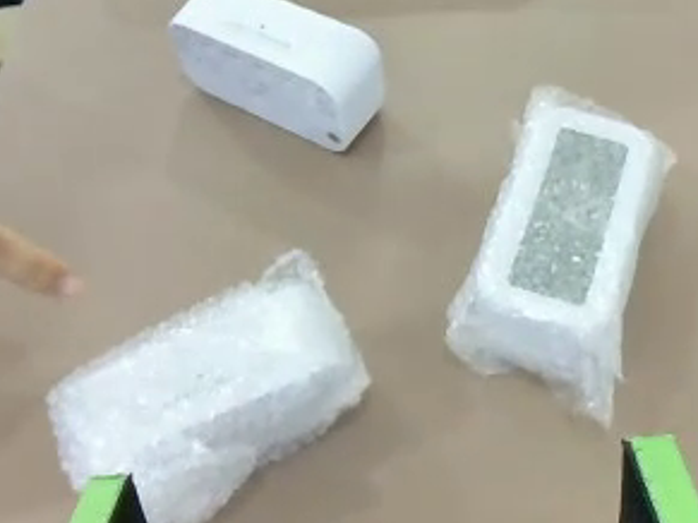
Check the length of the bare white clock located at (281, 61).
Looks like 14.2 centimetres.
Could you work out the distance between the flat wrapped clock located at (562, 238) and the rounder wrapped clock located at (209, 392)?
The distance is about 19.3 centimetres.
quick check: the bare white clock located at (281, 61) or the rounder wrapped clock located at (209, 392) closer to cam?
The rounder wrapped clock, it seems.
